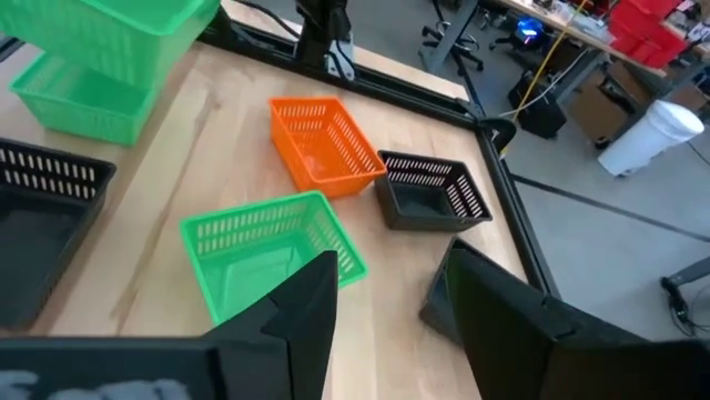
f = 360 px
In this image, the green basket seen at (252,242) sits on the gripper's left.
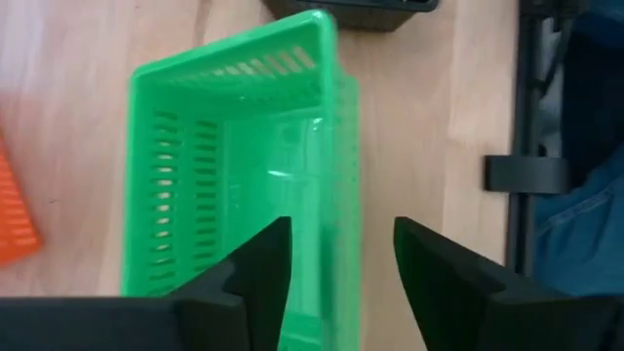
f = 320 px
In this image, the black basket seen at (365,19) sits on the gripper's right.
